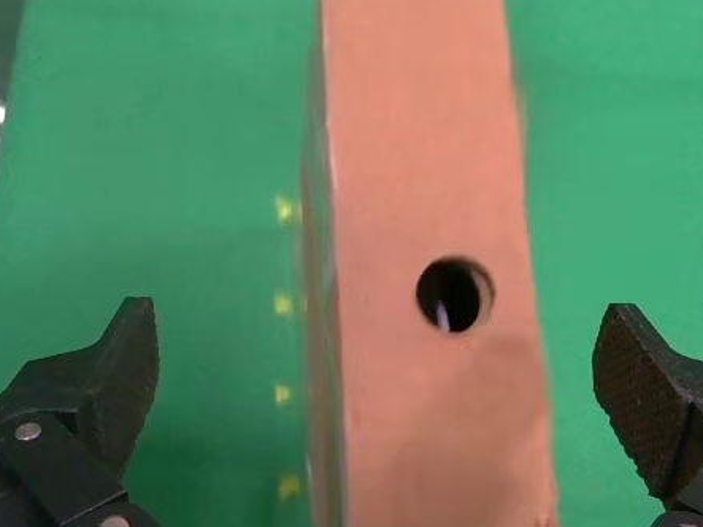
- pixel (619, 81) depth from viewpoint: 468 mm
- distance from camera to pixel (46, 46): 440 mm
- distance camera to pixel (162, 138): 428 mm
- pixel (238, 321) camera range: 404 mm
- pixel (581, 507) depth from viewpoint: 399 mm
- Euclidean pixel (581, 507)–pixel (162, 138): 333 mm
